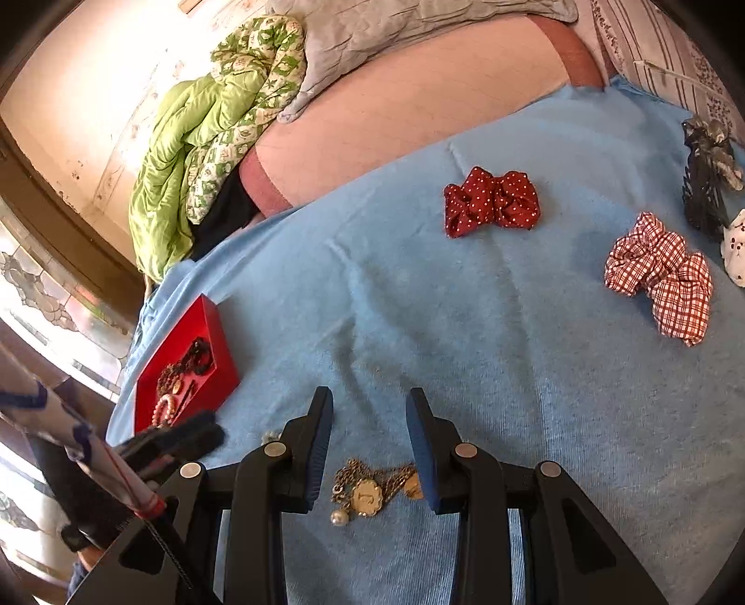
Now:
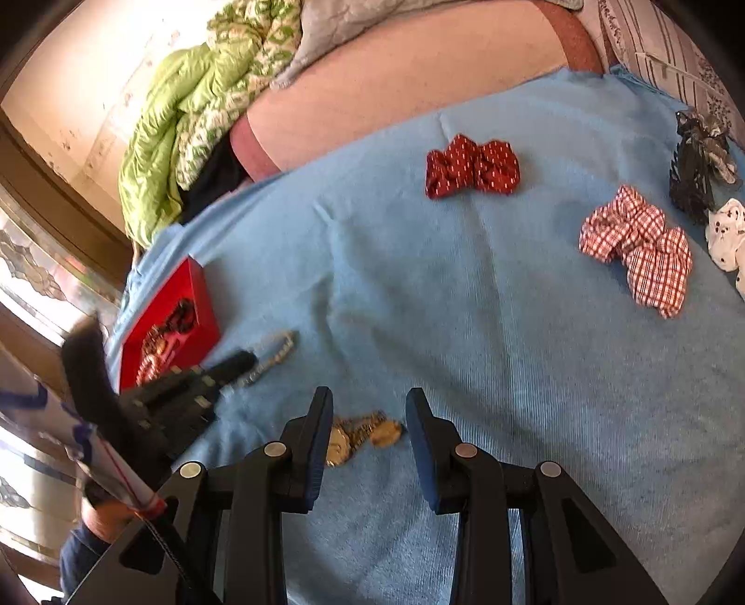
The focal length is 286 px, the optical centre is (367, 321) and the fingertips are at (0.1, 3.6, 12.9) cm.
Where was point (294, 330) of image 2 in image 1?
[317, 378]
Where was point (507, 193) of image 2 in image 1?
[529, 228]
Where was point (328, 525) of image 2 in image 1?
[361, 573]
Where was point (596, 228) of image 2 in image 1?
[621, 262]
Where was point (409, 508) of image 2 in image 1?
[445, 556]
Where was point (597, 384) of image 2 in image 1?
[627, 422]
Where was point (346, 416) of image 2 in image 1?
[377, 467]
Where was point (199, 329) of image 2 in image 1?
[216, 372]
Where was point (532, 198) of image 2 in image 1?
[554, 231]
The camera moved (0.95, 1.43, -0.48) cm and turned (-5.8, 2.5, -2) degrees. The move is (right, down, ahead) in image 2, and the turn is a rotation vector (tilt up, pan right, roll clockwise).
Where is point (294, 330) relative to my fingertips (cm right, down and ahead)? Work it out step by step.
In image 1: (317, 378)
Lens distortion: small
Corrected for the turn = (317, 378) rotated by (5.8, -2.5, 2) degrees = (303, 347)
Parallax in y = 347 - 330 = 17 px
Pixels from centre = 347 - 321 = 26 px
Depth = (focal length * move down - pixels from centre * move ahead) / parallax = (286 * 1.43 - 26 * (-0.48)) / 17 = (408.98 - (-12.48)) / 17 = 421.46 / 17 = 24.8 cm
Right of the camera: about -6.5 cm
Down from the camera: about 0.8 cm
From the fingertips = (right, down, depth) - fingertips = (-6.5, 0.8, 24.8) - (0.1, 3.6, 12.9) = (-6.6, -2.8, 11.9) cm
Between the fingers? no
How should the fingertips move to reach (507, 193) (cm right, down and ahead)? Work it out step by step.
In image 1: (529, 228)
Lens distortion: too large to triangulate
Depth by eye: about 20.1 cm
Right of the camera: about 11.6 cm
Down from the camera: about -10.7 cm
From the fingertips = (right, down, depth) - fingertips = (11.6, -10.7, 20.1) - (0.1, 3.6, 12.9) = (11.5, -14.3, 7.2) cm
Between the fingers? no
